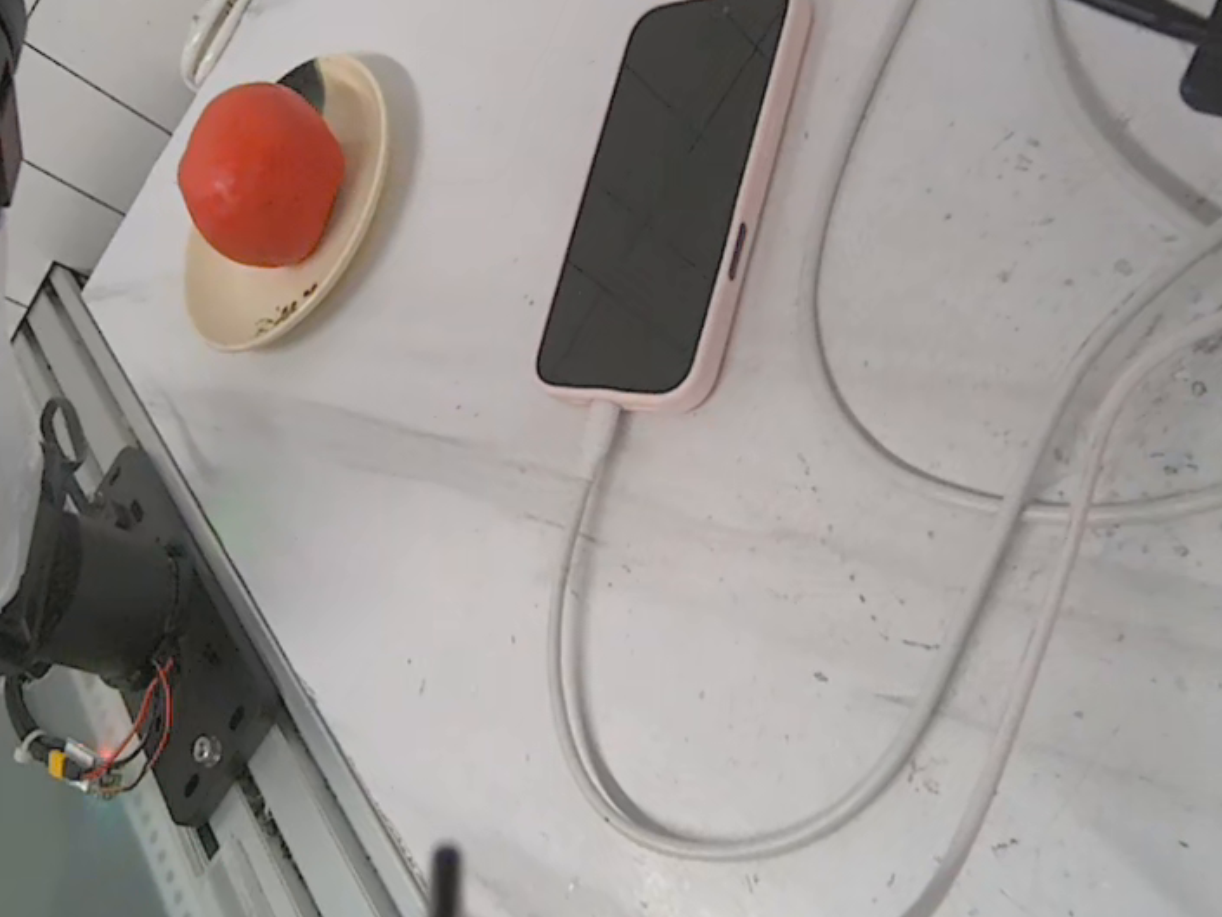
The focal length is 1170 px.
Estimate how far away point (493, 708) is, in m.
0.409
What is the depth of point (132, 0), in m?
0.727
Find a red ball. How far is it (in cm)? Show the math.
Location: (260, 179)
Edge pixels: (228, 257), (294, 93)
Apparent size = √((294 − 228)² + (257 − 93)²) = 177 px
Real size ≈ 7.9 cm
Depth = focal length × real size / apparent size = 1170 × 7.9 / 177 = 52.2 cm
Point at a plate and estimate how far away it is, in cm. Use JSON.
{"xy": [248, 302], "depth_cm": 58.2}
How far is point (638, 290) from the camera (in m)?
0.414
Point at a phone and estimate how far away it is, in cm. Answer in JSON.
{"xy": [642, 316], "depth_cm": 40.8}
